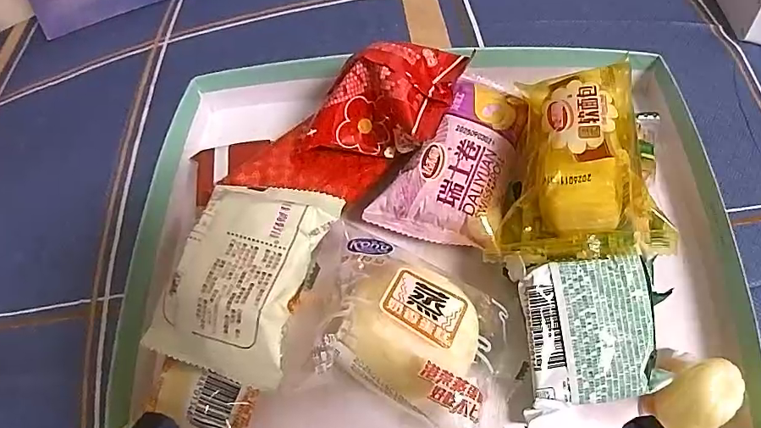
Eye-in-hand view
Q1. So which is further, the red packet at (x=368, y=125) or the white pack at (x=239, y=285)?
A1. The red packet

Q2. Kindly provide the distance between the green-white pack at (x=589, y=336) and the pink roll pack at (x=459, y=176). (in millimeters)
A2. 93 millimeters

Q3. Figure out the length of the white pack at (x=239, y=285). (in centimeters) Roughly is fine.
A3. 8 centimeters

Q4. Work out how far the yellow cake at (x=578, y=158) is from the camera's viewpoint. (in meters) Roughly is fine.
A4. 0.19 meters

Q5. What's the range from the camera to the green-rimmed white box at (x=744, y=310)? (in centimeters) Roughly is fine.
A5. 20 centimeters

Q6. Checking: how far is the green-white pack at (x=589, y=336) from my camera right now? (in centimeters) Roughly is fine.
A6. 19 centimeters

